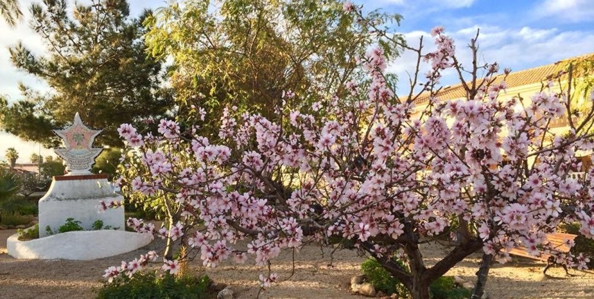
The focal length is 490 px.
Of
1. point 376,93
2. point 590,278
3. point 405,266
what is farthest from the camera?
point 590,278

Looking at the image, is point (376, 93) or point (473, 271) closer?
point (376, 93)

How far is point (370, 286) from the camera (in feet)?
18.7

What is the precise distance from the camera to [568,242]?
10.2 feet

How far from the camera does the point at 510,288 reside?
602 centimetres

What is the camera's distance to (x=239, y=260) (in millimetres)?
2639

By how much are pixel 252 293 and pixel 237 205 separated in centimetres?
352

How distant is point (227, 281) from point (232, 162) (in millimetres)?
3651

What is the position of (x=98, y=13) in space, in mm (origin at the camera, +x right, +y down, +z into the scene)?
(-7644, -5259, 19078)

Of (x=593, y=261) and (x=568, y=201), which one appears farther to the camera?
(x=593, y=261)

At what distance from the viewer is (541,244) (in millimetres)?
2686

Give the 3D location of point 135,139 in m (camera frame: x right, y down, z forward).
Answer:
(-0.91, -0.06, 2.80)

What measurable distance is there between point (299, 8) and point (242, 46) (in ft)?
4.16

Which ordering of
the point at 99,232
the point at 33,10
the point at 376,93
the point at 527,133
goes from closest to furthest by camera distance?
the point at 527,133 → the point at 376,93 → the point at 99,232 → the point at 33,10

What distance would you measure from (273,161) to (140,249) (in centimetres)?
690

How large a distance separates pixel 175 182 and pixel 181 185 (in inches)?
2.2

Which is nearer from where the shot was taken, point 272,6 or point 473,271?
point 473,271

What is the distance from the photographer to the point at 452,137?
2.33 meters

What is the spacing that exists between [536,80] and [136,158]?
622 inches

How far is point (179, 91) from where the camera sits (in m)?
10.1

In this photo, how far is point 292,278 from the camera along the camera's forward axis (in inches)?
256

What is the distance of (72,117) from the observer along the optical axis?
16984 millimetres

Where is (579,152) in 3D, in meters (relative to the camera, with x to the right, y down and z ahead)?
(2.07, 0.03, 3.62)
